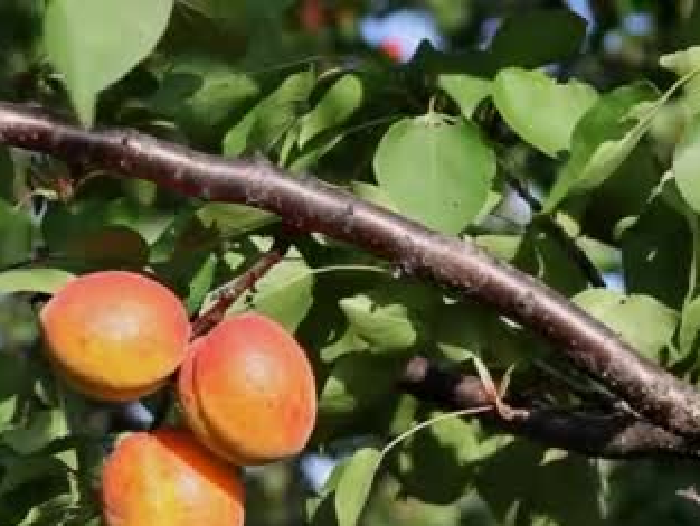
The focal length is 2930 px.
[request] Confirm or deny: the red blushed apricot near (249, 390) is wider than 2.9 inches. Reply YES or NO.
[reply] NO
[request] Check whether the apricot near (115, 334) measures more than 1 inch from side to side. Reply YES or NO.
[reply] YES
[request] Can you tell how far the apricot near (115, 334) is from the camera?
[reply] 37.2 inches
